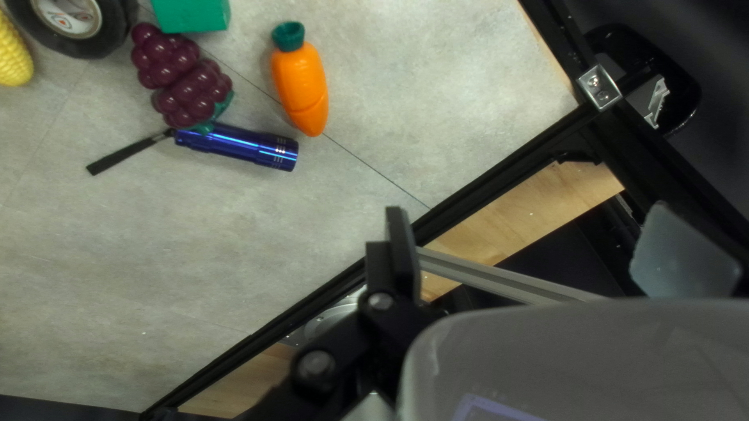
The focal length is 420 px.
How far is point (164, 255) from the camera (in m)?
0.42
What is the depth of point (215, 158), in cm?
34.1
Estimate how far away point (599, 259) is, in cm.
58.0
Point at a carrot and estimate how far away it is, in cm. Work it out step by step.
Location: (302, 85)
Edge pixels: (274, 86), (325, 73)
Apparent span = √((325 − 274)² + (86 − 73)²) = 53 px
Real span ≈ 3.4 cm
Depth = focal length × real span ÷ apparent span = 420 × 3.4 ÷ 53 = 26.9 cm
